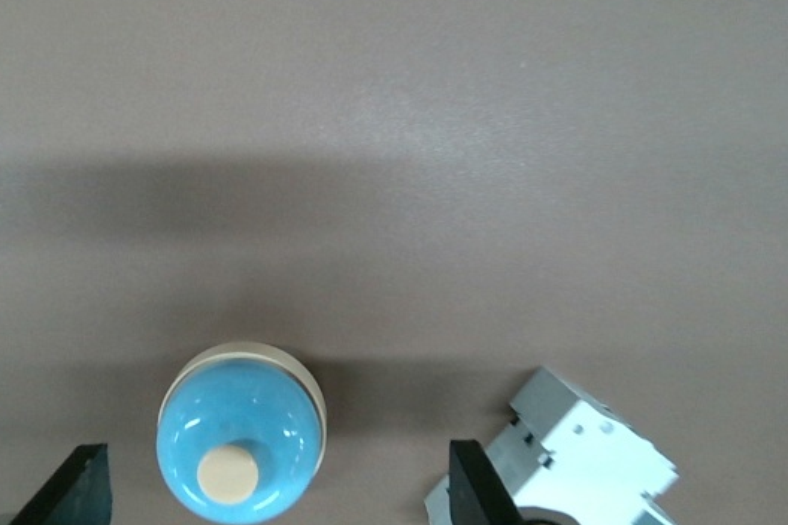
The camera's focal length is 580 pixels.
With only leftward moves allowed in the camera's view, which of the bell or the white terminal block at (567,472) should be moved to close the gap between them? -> the white terminal block
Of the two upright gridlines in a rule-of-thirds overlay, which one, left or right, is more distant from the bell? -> right
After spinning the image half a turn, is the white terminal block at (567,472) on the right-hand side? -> no
